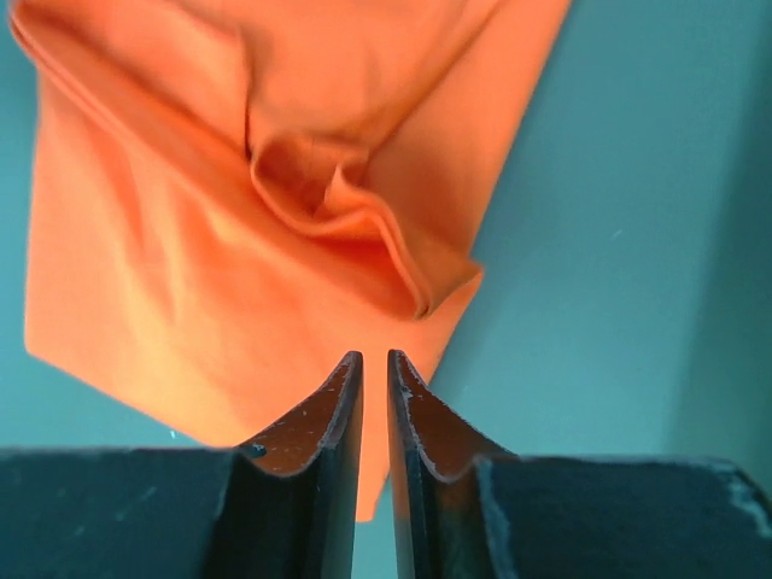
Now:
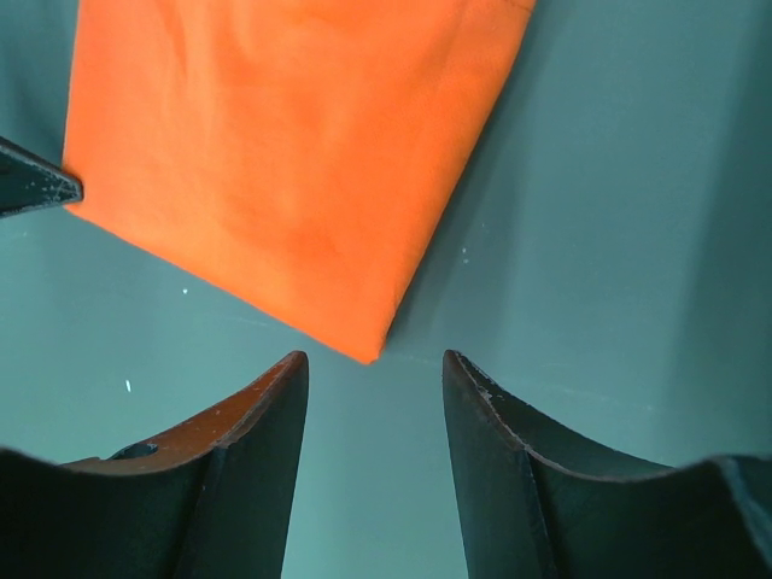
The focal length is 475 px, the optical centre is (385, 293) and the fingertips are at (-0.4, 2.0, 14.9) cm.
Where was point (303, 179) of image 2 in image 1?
[288, 359]
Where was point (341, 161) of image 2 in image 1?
[327, 346]
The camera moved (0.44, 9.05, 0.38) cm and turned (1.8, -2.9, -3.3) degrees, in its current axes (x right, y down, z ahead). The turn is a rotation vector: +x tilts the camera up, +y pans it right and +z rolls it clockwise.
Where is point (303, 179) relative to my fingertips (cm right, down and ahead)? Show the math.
Same point in image 1: (288, 359)
Lens distortion: small
Corrected for the turn = (288, 359) rotated by (-1.8, 2.9, 3.3) degrees = (308, 369)
Parallax in y = 369 − 179 = 190 px
Pixels from centre = 369 − 293 = 76 px
Depth = (focal length × move down − pixels from centre × move ahead) ÷ parallax = (475 × 9.05 − 76 × 0.38) ÷ 190 = (4298.75 − 28.88) ÷ 190 = 4269.87 ÷ 190 = 22.5 cm
Right of the camera = (x − centre x) × depth ÷ focal length = (303 − 385) × 22.5 ÷ 475 = -3.9 cm
Down from the camera = (y − centre y) × depth ÷ focal length = (179 − 293) × 22.5 ÷ 475 = -5.4 cm
Offset = (right, down, depth) − fingertips = (-3.9, -5.4, 22.5) − (-0.4, 2.0, 14.9) = (-3.5, -7.4, 7.6) cm
Between the fingers? no
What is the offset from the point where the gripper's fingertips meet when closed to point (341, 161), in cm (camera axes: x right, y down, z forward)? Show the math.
Same point in image 1: (327, 346)
Lens distortion: small
Corrected for the turn = (327, 346) rotated by (-1.8, 2.9, 3.3) degrees = (348, 358)
Parallax in y = 358 − 161 = 197 px
Pixels from centre = 358 − 293 = 65 px
Depth = (focal length × move down − pixels from centre × move ahead) ÷ parallax = (475 × 9.05 − 65 × 0.38) ÷ 197 = (4298.75 − 24.7) ÷ 197 = 4274.05 ÷ 197 = 21.7 cm
Right of the camera = (x − centre x) × depth ÷ focal length = (341 − 385) × 21.7 ÷ 475 = -2.0 cm
Down from the camera = (y − centre y) × depth ÷ focal length = (161 − 293) × 21.7 ÷ 475 = -6.0 cm
Offset = (right, down, depth) − fingertips = (-2.0, -6.0, 21.7) − (-0.4, 2.0, 14.9) = (-1.6, -8.0, 6.8) cm
Between the fingers? no
